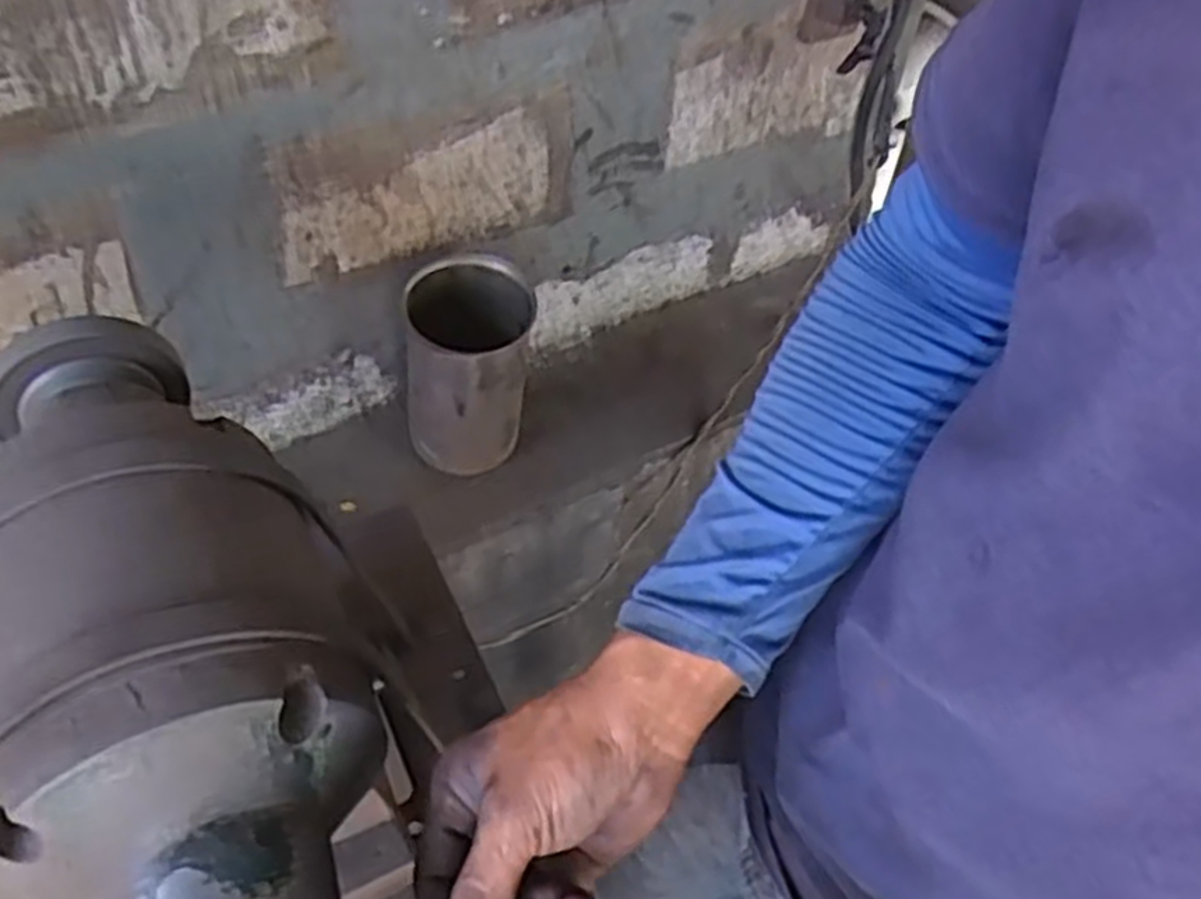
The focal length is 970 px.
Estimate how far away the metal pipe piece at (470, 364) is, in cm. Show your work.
Edges: (469, 254), (469, 476)
Real span: about 22.3 cm
Span in pixels = 476 - 254 = 222 px
Distance from the camera = focal length * real span / span in pixels = 970 * 22.3 / 222 = 97.4 cm
